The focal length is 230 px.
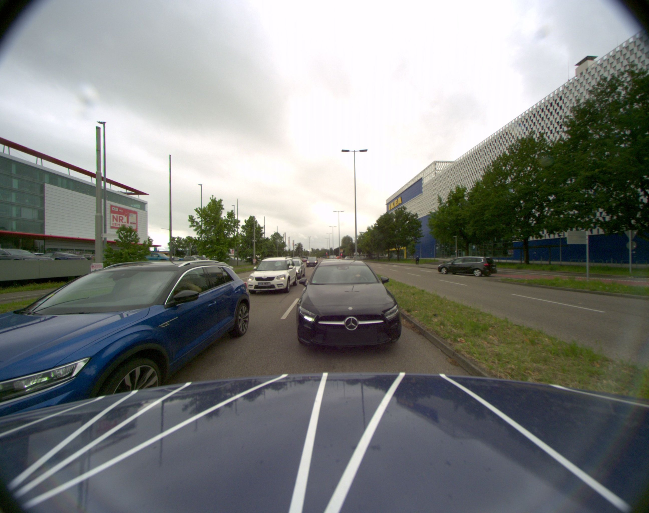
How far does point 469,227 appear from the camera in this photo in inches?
1391

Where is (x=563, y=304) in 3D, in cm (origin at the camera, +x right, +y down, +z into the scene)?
(813, 155, 777)

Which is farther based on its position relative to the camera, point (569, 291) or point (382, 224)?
point (382, 224)

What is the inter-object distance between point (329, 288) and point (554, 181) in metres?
29.3

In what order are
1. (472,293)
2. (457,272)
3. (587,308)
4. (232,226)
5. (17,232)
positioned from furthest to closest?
(17,232)
(232,226)
(457,272)
(472,293)
(587,308)

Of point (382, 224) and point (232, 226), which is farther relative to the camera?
point (382, 224)

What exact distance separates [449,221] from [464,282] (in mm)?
28605

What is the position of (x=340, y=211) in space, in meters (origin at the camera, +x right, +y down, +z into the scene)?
(3.33, -10.99, 52.85)

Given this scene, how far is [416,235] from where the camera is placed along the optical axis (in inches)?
2420

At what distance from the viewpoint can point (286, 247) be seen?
7503cm

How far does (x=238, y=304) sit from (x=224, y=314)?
1.89 feet

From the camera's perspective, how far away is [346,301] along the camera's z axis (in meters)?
3.83

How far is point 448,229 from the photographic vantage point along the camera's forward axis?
4075cm

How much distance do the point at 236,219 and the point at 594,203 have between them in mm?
38600

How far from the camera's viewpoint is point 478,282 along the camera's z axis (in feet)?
48.8

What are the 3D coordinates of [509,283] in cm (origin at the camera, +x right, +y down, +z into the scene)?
(1098, 149, 1360)

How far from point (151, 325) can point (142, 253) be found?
2055cm

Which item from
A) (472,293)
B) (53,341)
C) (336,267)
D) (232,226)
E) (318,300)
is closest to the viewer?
(53,341)

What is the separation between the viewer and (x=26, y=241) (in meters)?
59.9

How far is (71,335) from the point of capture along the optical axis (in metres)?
2.13

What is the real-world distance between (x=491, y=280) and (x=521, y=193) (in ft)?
53.8

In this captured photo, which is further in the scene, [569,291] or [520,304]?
[569,291]

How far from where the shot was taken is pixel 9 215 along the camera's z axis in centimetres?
5301
